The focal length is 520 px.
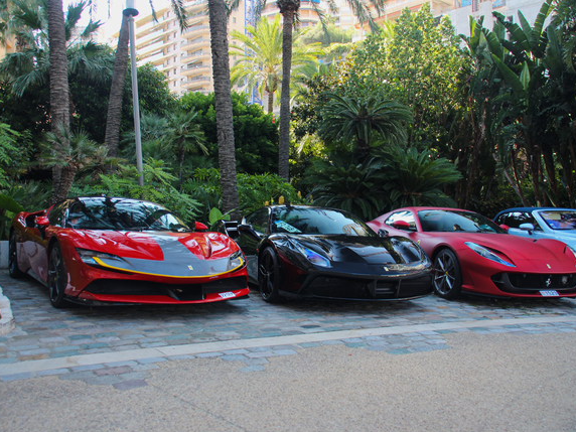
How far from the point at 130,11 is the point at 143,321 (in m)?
8.46

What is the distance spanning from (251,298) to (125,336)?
8.23 feet

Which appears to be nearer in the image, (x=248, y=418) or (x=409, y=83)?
(x=248, y=418)

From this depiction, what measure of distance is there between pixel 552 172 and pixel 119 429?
17.2 meters

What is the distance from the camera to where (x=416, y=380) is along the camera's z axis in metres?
3.53

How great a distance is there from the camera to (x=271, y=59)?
3662 cm

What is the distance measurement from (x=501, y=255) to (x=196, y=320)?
3.94m

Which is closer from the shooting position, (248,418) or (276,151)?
(248,418)

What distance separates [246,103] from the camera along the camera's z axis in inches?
1157

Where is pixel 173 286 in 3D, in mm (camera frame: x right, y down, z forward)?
(-1132, 698, 5148)

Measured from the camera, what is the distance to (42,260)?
6.09 m

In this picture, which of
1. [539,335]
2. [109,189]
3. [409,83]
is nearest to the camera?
[539,335]

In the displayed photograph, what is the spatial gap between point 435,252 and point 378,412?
4.84m

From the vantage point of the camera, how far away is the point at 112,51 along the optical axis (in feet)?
74.7

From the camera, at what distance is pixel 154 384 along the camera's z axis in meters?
3.31

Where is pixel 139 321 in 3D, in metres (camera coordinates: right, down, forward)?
(-1.48, 1.05, 5.17)

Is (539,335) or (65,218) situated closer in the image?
(539,335)

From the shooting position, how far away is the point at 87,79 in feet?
69.7

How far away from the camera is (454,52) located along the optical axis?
21.7 meters

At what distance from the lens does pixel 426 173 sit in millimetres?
13819

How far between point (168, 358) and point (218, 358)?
14.4 inches

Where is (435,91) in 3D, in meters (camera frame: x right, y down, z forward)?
(6.09, -5.16, 21.33)

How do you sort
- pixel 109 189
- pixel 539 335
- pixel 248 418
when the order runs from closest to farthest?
pixel 248 418 → pixel 539 335 → pixel 109 189
